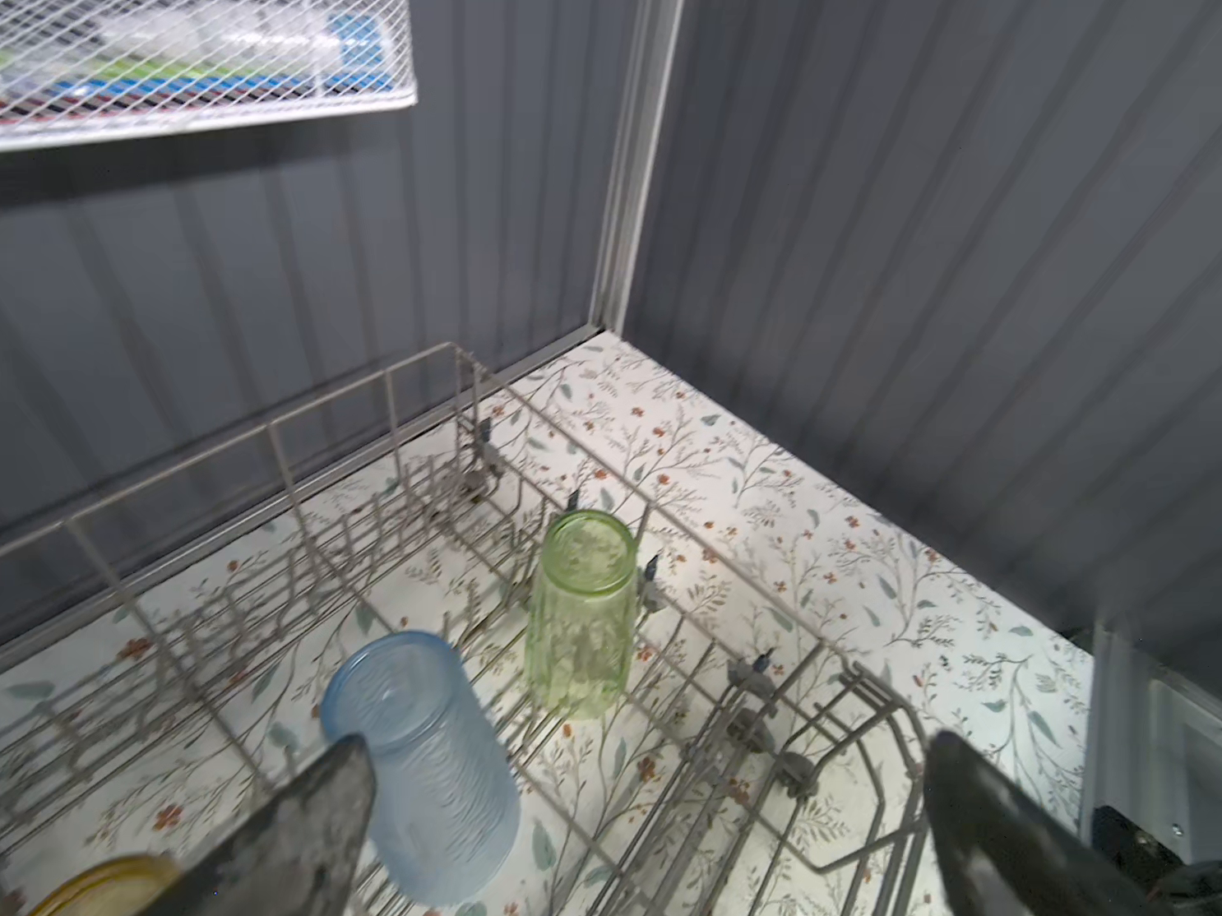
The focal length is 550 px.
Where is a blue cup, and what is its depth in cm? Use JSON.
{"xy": [446, 799], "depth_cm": 27.9}
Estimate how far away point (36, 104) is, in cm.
21.3
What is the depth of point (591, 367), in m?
0.753
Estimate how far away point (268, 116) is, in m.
0.268
